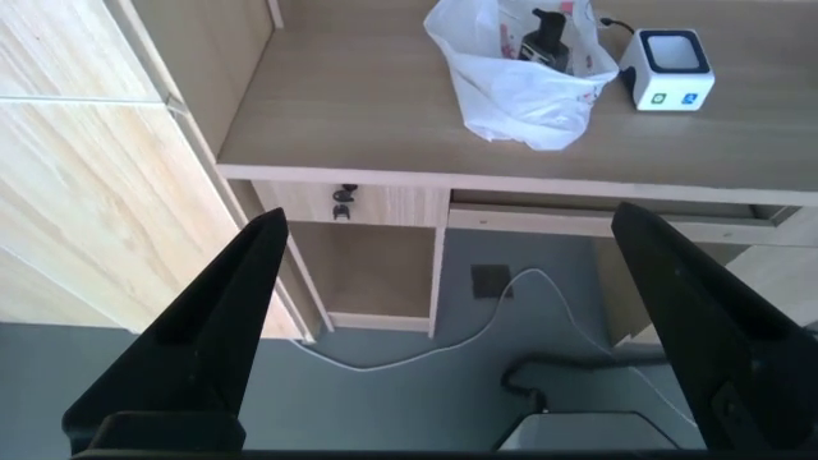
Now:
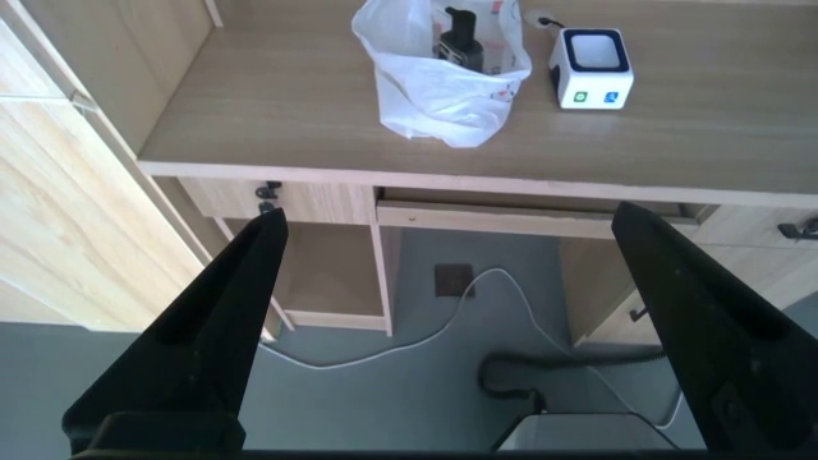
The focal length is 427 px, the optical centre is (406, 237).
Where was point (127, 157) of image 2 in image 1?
[207, 161]
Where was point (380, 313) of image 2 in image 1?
[425, 315]
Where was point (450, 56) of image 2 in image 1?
[534, 58]
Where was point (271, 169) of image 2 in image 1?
[351, 172]
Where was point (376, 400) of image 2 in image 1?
[420, 402]
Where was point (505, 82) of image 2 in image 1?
[593, 84]
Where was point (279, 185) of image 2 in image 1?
[355, 188]
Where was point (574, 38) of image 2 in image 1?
[650, 40]
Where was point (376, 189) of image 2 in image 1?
[451, 192]
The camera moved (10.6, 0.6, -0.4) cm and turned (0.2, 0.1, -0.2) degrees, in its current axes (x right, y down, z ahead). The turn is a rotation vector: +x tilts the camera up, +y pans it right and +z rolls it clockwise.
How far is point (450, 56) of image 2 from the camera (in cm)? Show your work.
Match in image 1: (534, 58)
Lens distortion: small
Without the rotation = (534, 58) rotated by (-0.2, -0.1, 0.2) degrees = (534, 60)
Parallax in x = 534 - 450 = 84 px
Pixels from centre = 534 - 406 = 128 px
Depth = (focal length * move right - pixels from centre * move ahead) / parallax = (427 * 10.6 - 128 * (-0.4)) / 84 = (4526.2 - (-51.2)) / 84 = 4577.4 / 84 = 54.5 cm
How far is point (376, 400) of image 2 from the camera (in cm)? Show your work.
Match in image 1: (420, 402)
Lens distortion: small
Without the rotation = (420, 402) rotated by (-0.2, -0.1, 0.2) degrees = (419, 404)
Parallax in x = 419 - 376 = 43 px
Pixels from centre = 419 - 406 = 13 px
Depth = (focal length * move right - pixels from centre * move ahead) / parallax = (427 * 10.6 - 13 * (-0.4)) / 43 = (4526.2 - (-5.2)) / 43 = 4531.4 / 43 = 105.4 cm
